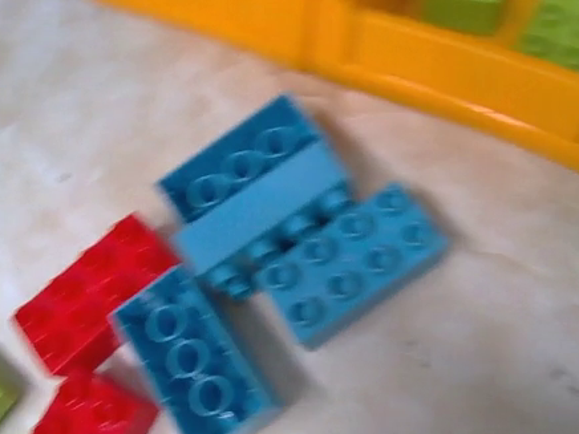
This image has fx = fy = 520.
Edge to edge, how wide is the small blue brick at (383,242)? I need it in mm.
32 mm
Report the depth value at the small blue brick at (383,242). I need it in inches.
7.3 in
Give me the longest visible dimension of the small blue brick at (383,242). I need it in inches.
2.5 in
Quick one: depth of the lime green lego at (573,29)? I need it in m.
0.203 m
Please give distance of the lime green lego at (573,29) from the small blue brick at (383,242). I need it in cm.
11.5 cm
